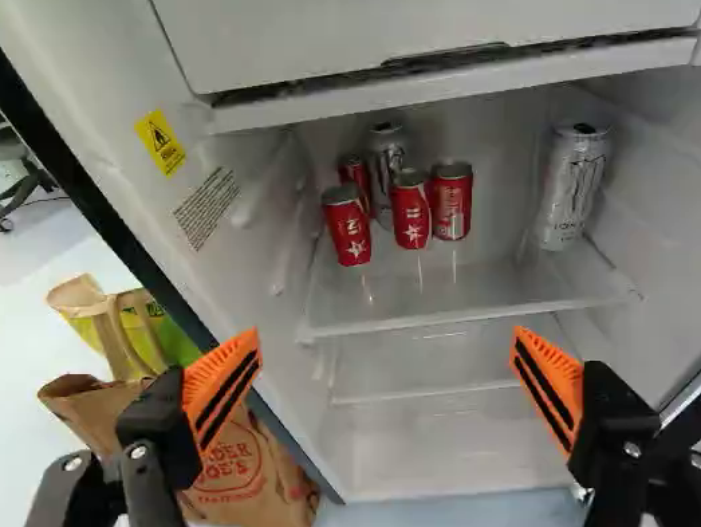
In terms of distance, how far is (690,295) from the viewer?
0.260 m

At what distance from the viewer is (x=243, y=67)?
0.207 m

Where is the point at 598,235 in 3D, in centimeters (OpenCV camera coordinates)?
(32.3, -3.7, 38.3)

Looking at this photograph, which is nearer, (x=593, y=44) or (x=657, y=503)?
(x=657, y=503)

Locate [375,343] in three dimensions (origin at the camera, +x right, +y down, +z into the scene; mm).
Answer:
(48, 148, 582)

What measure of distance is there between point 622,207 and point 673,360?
0.170 meters

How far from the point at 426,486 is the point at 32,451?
35.14 inches

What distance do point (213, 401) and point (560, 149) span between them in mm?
393

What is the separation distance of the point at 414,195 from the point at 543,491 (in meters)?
0.542

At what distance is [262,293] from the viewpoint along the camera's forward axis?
311mm

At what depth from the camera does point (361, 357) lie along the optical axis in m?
0.573

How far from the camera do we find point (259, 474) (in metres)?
0.490

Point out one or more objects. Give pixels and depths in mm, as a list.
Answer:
- yellow warning sticker [158,140]: 200 mm
- tall silver can [388,140]: 418 mm
- tall pale can [572,185]: 341 mm

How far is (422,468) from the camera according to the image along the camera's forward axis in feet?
1.827

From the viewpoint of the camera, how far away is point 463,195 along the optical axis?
1.350 ft

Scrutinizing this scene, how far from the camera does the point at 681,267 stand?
0.876ft

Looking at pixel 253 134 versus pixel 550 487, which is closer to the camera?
pixel 253 134

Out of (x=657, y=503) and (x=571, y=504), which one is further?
(x=571, y=504)
